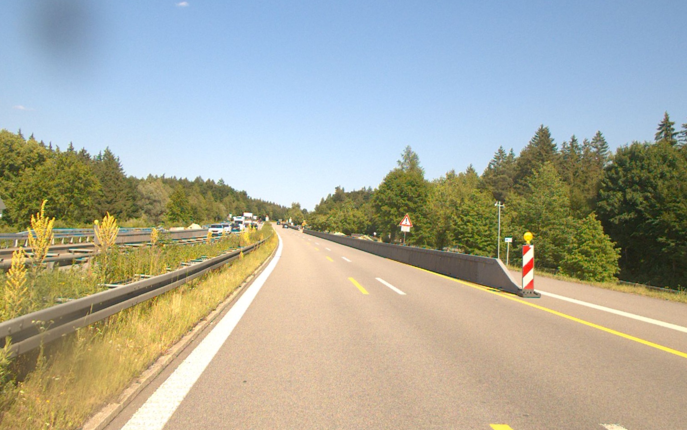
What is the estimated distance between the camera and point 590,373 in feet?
26.2

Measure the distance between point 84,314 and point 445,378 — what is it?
3828 mm

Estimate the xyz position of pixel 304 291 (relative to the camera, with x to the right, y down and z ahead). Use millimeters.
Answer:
(-965, 1824, 18195)

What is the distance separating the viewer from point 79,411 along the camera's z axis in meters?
5.37

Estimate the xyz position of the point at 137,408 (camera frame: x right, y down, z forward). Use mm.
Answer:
(-1762, 1581, 6191)

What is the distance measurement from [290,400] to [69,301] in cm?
249

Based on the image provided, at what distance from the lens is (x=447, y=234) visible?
191 ft

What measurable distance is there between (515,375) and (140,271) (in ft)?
20.0

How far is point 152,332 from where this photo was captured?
798 cm

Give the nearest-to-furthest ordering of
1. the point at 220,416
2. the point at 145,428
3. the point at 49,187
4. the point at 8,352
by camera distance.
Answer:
the point at 8,352 → the point at 145,428 → the point at 220,416 → the point at 49,187

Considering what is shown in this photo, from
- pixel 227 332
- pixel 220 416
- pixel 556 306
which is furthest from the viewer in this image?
pixel 556 306

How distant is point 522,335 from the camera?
10.8 metres

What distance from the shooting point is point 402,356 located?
29.4ft

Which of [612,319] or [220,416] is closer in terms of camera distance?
[220,416]

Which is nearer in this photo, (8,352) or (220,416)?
(8,352)

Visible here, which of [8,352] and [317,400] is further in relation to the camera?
[317,400]

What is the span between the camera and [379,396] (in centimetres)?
685

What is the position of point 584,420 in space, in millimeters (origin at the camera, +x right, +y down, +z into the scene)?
(1970, 1599, 5997)

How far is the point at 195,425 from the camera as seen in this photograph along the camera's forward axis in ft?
19.1

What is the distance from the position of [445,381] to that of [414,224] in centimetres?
5685

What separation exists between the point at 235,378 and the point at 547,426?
3248mm

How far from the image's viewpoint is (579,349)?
31.3 feet

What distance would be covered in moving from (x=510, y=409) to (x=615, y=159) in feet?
215
